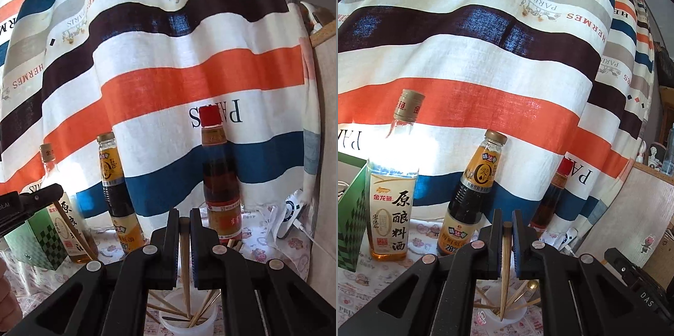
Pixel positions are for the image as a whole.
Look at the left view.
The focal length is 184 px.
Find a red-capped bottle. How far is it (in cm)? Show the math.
Position in the image: (218, 180)
Endpoints: (203, 175), (235, 172)
Size in the image = √((235 - 203)² + (175 - 172)²) = 32 px
Physical size ≈ 5.5 cm
Distance = focal length × physical size / size in the image = 184 × 5.5 / 32 = 31.6 cm
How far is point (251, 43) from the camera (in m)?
0.220
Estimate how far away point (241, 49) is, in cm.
21.2
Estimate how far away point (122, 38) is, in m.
0.199
